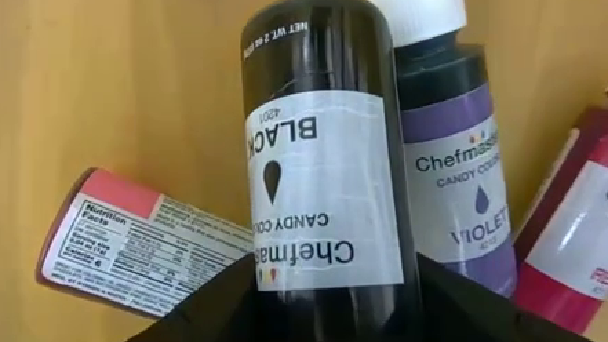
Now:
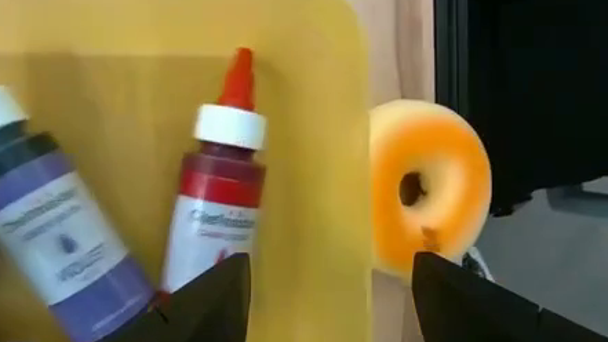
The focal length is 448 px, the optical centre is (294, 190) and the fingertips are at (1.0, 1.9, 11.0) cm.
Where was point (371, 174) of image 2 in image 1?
out of view
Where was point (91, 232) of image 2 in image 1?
[501, 191]
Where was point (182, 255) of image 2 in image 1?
[586, 242]
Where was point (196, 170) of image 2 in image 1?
out of view
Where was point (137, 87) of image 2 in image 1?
[545, 7]
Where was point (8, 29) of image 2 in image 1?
out of view
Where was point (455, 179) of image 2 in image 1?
out of view
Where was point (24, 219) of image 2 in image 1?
[450, 159]
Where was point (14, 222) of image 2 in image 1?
[436, 159]
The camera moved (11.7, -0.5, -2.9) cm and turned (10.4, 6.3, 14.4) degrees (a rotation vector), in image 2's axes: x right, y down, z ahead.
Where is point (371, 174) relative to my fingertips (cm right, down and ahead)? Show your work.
Match in image 1: out of view, so can't triangulate
Depth ~ 19.3 cm
Right of the camera = (x - centre x) * depth / focal length = (371 - 294) * 19.3 / 448 = 3.3 cm
Down from the camera = (y - centre y) * depth / focal length = (174 - 190) * 19.3 / 448 = -0.7 cm
Offset = (right, down, depth) - fingertips = (3.3, -0.7, 19.3) - (1.0, 1.9, 11.0) = (2.3, -2.6, 8.3) cm
Between the fingers? no
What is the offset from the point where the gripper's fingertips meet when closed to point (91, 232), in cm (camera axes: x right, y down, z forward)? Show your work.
Match in image 1: (501, 191)
Lens distortion: small
Without the rotation = (501, 191) rotated by (-10.4, -6.3, -14.4) degrees = (449, 227)
Disparity in x = 449 - 91 = 358 px
Pixels from centre = 449 - 294 = 155 px
Depth = (focal length * move right - pixels from centre * move ahead) / disparity = (448 * 11.7 - 155 * (-2.9)) / 358 = (5241.6 - (-449.5)) / 358 = 5691.1 / 358 = 15.9 cm
Right of the camera = (x - centre x) * depth / focal length = (91 - 294) * 15.9 / 448 = -7.2 cm
Down from the camera = (y - centre y) * depth / focal length = (232 - 190) * 15.9 / 448 = 1.5 cm
Offset = (right, down, depth) - fingertips = (-7.2, 1.5, 15.9) - (1.0, 1.9, 11.0) = (-8.2, -0.4, 4.9) cm
Between the fingers? no
